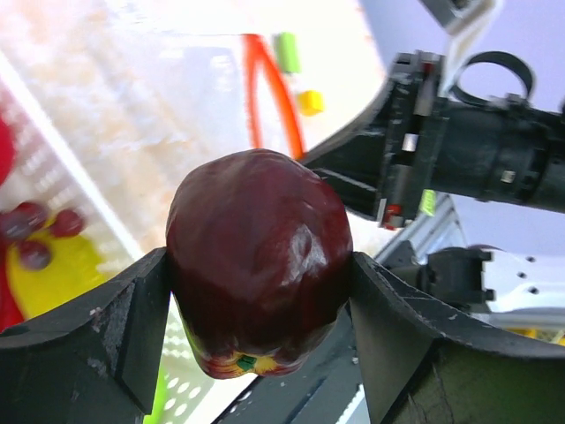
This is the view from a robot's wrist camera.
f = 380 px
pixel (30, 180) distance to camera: 0.259 m
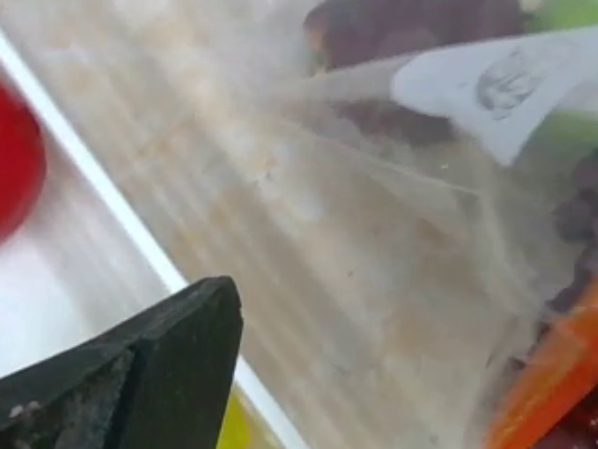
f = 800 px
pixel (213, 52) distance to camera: 0.365 m
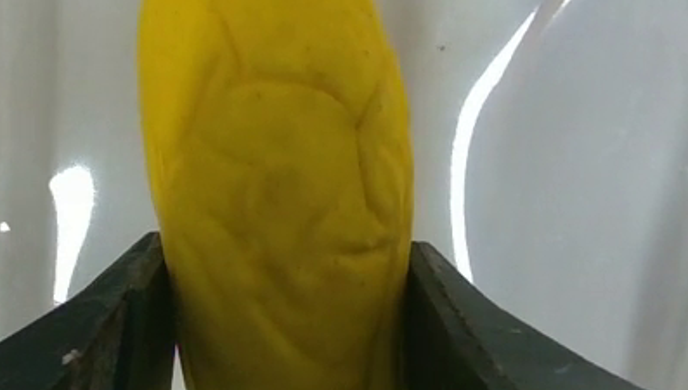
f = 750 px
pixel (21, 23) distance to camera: 0.145 m
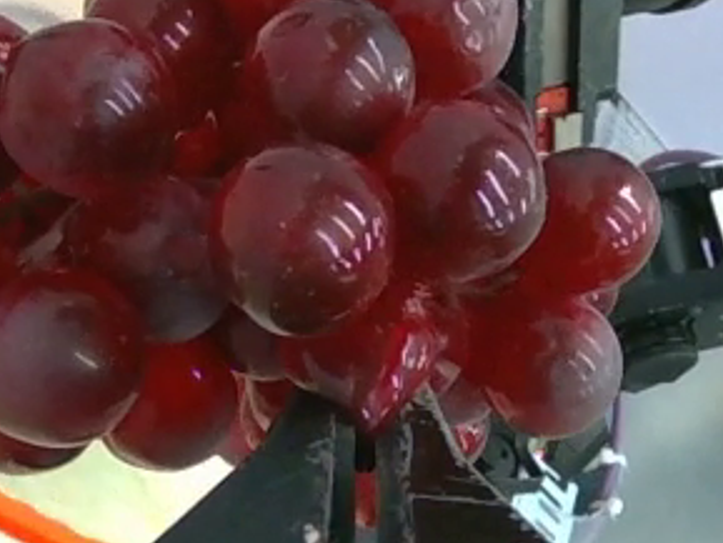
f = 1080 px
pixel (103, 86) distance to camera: 0.120 m
